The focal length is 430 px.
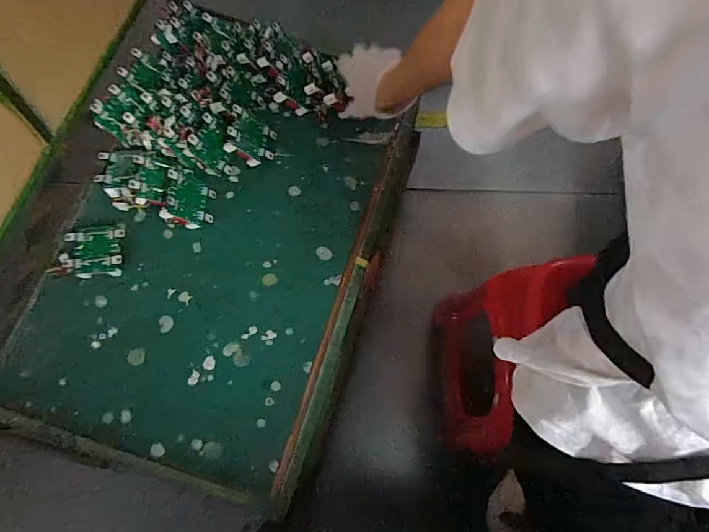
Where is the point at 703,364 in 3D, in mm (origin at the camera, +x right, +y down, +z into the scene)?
(189, 53, 231)

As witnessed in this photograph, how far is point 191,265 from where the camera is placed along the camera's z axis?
29.95 inches

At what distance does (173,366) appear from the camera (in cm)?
71.4

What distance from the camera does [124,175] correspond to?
2.573 feet

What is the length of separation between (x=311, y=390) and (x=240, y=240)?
293mm

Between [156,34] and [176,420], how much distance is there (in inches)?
28.25

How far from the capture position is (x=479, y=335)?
91.6cm

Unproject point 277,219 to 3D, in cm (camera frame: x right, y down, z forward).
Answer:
(-14.3, -8.7, 79.1)

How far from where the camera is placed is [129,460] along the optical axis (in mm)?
673

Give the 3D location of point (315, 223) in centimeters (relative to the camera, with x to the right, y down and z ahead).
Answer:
(-7.1, -7.8, 78.6)

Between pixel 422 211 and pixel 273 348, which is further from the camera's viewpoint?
pixel 422 211

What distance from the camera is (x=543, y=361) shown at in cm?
42.0

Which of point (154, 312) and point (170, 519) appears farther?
point (154, 312)

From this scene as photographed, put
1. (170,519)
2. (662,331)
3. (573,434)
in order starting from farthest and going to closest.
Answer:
(170,519) > (573,434) > (662,331)

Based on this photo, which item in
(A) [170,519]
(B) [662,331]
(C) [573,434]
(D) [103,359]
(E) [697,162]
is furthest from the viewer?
(D) [103,359]

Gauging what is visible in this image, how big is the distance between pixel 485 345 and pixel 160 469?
25.63 inches

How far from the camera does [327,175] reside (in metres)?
0.818

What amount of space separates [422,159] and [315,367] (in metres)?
0.698

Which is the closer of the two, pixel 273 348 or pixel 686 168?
pixel 686 168

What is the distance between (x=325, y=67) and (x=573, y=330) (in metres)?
0.640

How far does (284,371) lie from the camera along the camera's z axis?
71.1 cm

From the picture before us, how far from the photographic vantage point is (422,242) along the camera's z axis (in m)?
1.176

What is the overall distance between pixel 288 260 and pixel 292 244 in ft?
0.099
